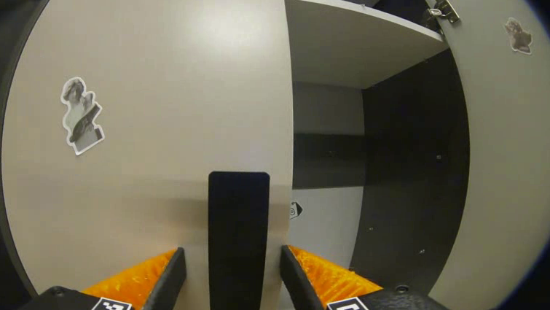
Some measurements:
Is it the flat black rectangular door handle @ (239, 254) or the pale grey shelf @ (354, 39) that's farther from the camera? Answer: Seen from the camera, of the flat black rectangular door handle @ (239, 254) and the pale grey shelf @ (354, 39) the further one is the pale grey shelf.
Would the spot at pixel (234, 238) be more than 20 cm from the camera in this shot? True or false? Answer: false
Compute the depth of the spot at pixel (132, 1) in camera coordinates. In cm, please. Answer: The distance between the camera and the spot at pixel (132, 1) comes out to 11.8 cm.
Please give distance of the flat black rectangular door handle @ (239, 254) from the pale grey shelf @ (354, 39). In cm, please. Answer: The Euclidean distance from the flat black rectangular door handle @ (239, 254) to the pale grey shelf @ (354, 39) measures 27.7 cm.
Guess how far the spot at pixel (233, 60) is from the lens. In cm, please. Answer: By my estimate, the spot at pixel (233, 60) is 13.5 cm from the camera.
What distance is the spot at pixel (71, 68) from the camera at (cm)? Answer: The camera is separated from the spot at pixel (71, 68) by 10.9 cm.
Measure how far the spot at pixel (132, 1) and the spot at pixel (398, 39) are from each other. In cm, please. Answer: Taking depth into account, the spot at pixel (132, 1) and the spot at pixel (398, 39) are 28.3 cm apart.
